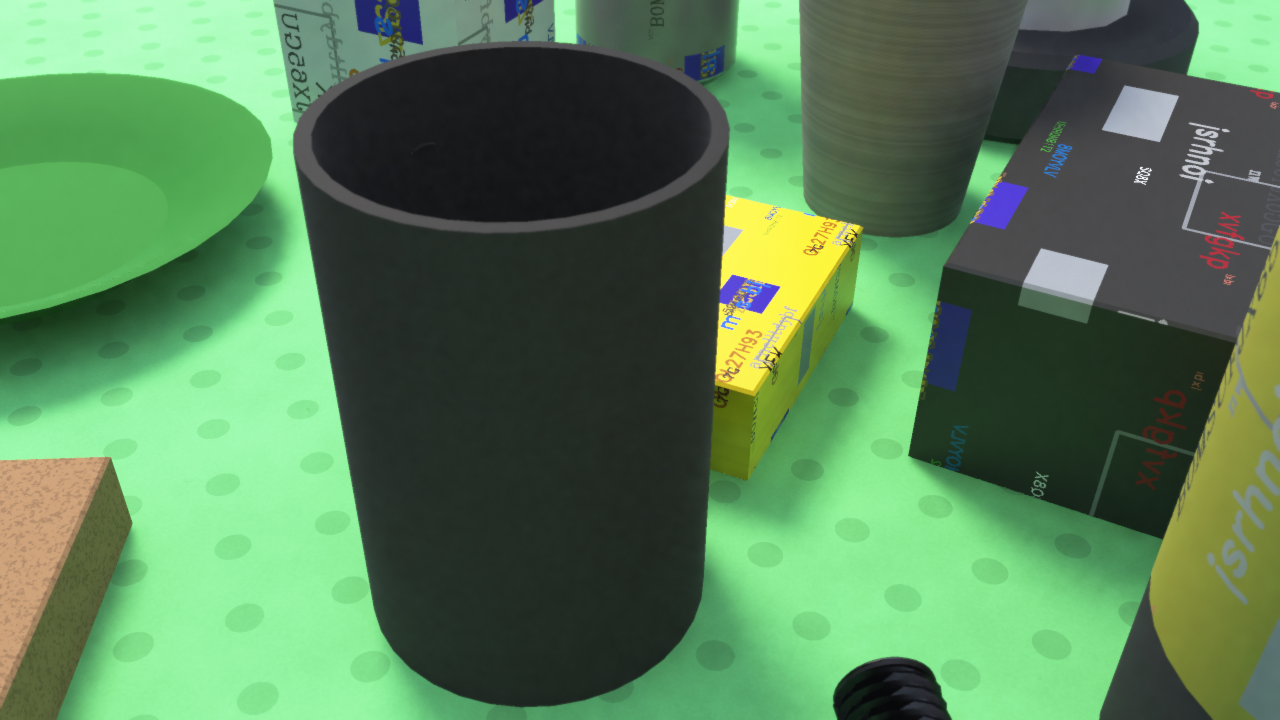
> What's the depth to the mug seen at (x=523, y=353)? I need it in cm. Answer in JSON.
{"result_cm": 19.1}
> Distance from the mug seen at (x=523, y=353) to the surface at (x=1080, y=213)? I need it in cm. Answer in JSON.
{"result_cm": 16.1}
> Need depth of the surface at (x=1146, y=358) from the camera. I need it in cm. Answer in JSON.
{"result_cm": 25.9}
